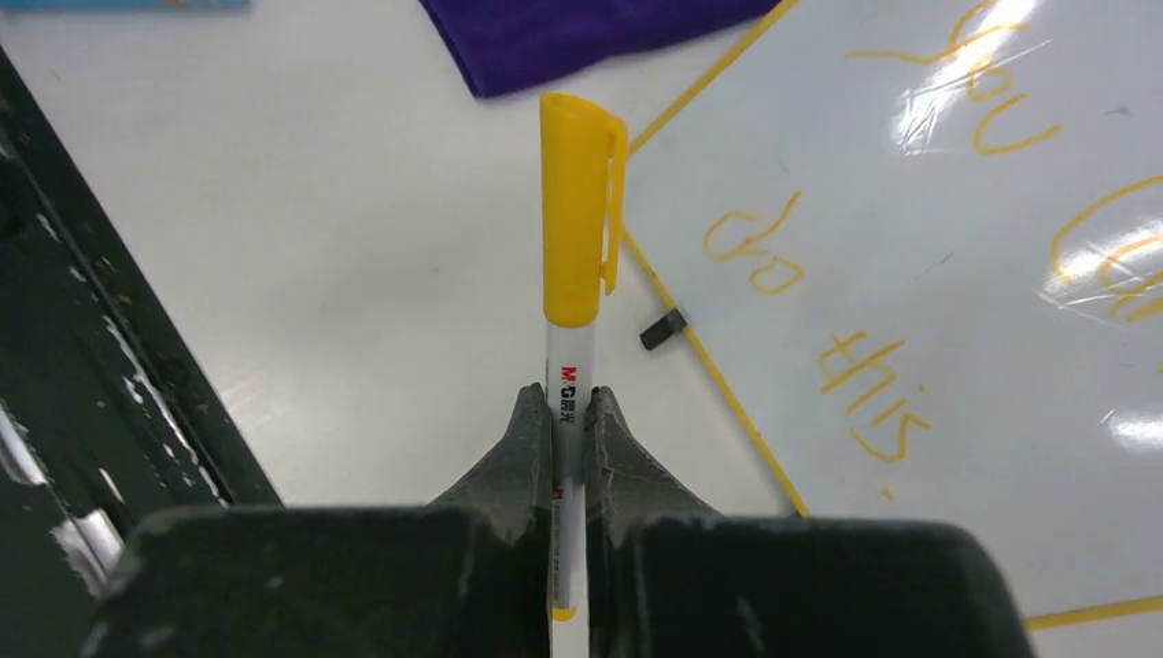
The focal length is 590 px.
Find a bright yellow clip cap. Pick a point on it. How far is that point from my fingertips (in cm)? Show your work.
Where the fingertips would meet: at (572, 397), depth ≈ 15.0 cm
Bright yellow clip cap: at (583, 130), depth ≈ 9.0 cm
Ahead = object depth - fingertip depth = 9.0 - 15.0 = -6.0 cm
Right of the fingertips ≈ 0.2 cm
Down from the fingertips ≈ -4.7 cm
Distance = sqrt(ahead^2 + right^2 + down^2) = sqrt((-6.0)^2 + 0.2^2 + (-4.7)^2) = 7.6 cm
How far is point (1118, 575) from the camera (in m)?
0.285
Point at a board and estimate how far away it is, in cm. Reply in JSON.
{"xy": [894, 185], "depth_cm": 29.8}
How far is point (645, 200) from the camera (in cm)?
37.5
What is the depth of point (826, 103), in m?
0.306
